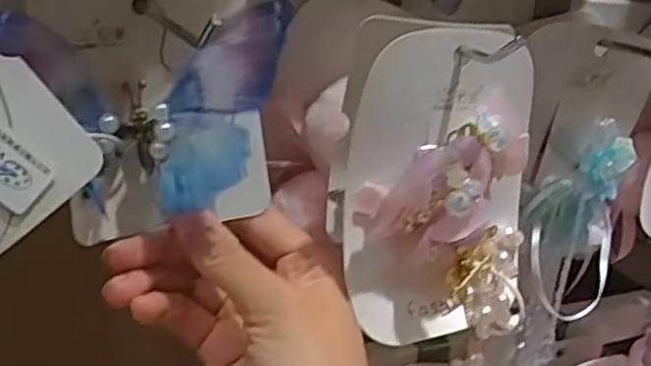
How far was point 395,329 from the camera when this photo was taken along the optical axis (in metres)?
0.261

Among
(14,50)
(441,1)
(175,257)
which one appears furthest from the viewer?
(441,1)

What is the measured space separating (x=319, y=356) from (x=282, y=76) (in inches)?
4.72

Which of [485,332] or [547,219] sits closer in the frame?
[485,332]

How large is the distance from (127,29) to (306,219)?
10.0 centimetres

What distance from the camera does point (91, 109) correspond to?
0.765ft

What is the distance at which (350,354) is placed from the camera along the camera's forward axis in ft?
0.778

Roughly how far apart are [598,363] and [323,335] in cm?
26.1

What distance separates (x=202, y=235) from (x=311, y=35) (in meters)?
0.096

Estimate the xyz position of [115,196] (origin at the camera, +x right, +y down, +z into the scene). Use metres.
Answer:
(-0.076, 0.005, 0.250)

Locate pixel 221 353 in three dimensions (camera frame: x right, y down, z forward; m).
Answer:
(-0.039, 0.064, 0.261)

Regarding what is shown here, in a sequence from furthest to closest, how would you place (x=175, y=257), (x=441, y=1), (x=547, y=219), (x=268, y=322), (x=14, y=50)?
1. (x=547, y=219)
2. (x=441, y=1)
3. (x=175, y=257)
4. (x=268, y=322)
5. (x=14, y=50)

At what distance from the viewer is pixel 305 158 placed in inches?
11.31

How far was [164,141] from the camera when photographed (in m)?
0.236

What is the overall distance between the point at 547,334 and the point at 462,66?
0.178 metres

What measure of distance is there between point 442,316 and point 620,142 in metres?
0.137

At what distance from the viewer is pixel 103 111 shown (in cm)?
23.5

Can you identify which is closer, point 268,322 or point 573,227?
point 268,322

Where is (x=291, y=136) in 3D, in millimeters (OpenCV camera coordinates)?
(-14, -19, 287)

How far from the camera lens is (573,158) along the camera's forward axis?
1.088ft

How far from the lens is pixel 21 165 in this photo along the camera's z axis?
204 millimetres

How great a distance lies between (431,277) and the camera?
0.266 m

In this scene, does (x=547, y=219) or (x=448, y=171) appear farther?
(x=547, y=219)
